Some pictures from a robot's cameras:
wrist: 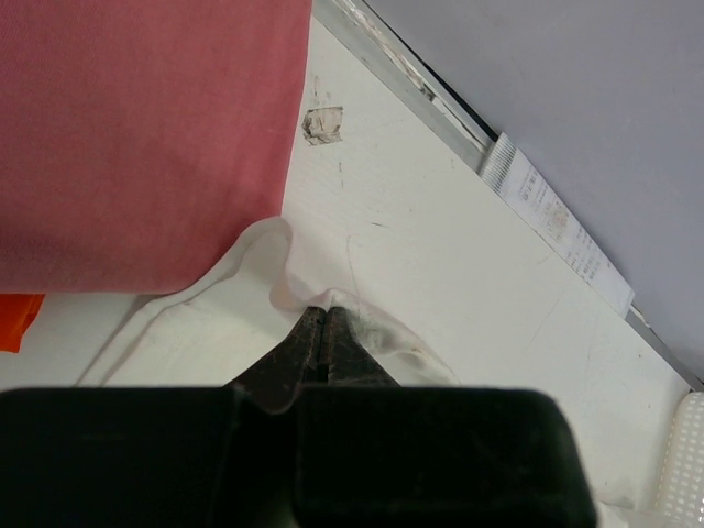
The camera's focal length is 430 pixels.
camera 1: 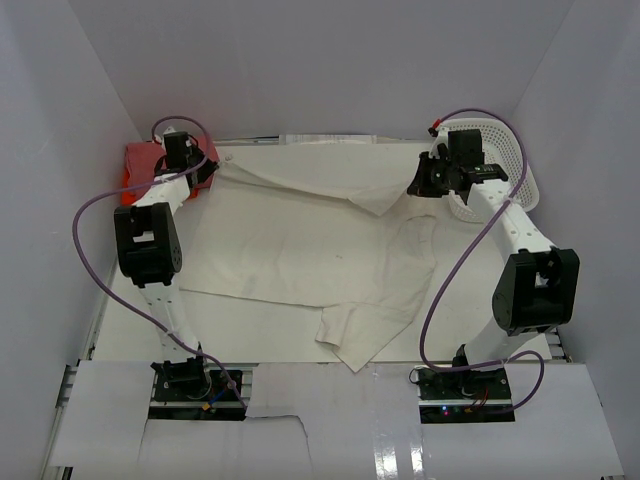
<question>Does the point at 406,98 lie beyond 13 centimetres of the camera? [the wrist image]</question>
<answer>Yes</answer>
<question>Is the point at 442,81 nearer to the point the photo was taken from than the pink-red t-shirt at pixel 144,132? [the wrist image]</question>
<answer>No</answer>
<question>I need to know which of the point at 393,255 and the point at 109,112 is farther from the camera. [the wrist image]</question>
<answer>point at 393,255</answer>
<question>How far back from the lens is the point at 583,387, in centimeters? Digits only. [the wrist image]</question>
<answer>44.7</answer>
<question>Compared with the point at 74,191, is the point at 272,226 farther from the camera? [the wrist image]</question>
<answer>Yes</answer>
